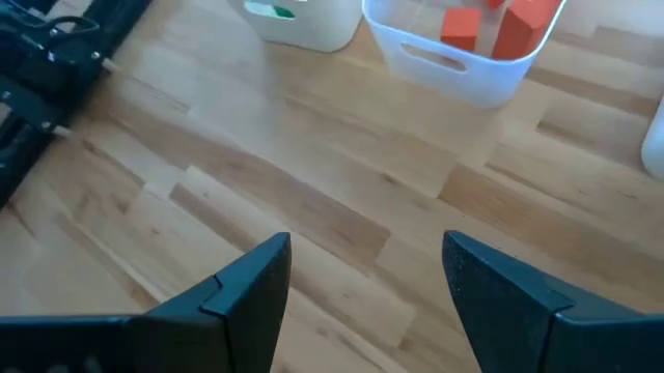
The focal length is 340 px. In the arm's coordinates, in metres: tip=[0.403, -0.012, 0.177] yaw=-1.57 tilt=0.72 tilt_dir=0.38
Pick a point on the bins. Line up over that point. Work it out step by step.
Bins: at (449, 75)
Spot straight below the gripper: (421, 273)
Gap right in the picture: about 0.038 m
Gap up in the picture: about 0.157 m
Picture right, in the arm's axes = (cos(yaw), sin(yaw)) = (cos(-1.57), sin(-1.57)) = (0.001, -1.000)
Picture up, in the arm's axes = (-sin(yaw), cos(yaw)) = (1.000, 0.001)
Move = gap right * picture right + gap up * picture up = 0.038 * (0.001, -1.000) + 0.157 * (1.000, 0.001) = (0.157, -0.038) m
Target = tip + move = (0.403, -0.012) + (0.157, -0.038) = (0.560, -0.050) m
Distance to move = sqrt(0.157^2 + (-0.038)^2) = 0.162 m
Lined up before moving (within 0.02 m)? 0.162 >= 0.02, so no
